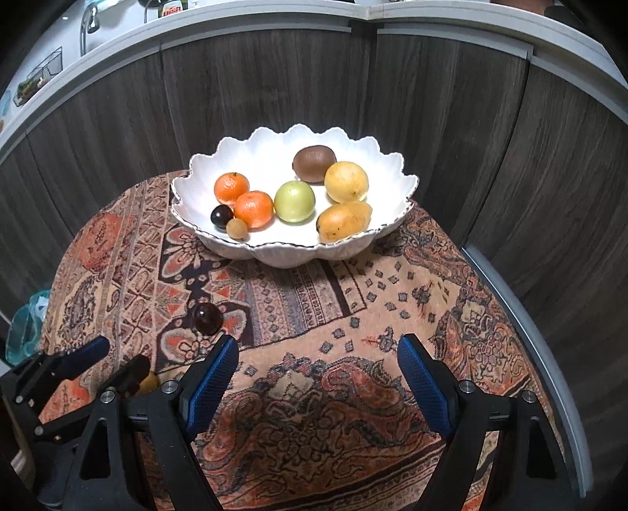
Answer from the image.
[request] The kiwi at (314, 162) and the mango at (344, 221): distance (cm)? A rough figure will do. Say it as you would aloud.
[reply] Fourteen centimetres.
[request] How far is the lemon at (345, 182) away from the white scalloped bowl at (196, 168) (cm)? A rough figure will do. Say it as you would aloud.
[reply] Twenty centimetres.
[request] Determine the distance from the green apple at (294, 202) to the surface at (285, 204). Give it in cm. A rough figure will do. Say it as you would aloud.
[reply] One centimetre.
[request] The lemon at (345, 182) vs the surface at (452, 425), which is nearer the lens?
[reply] The surface at (452, 425).
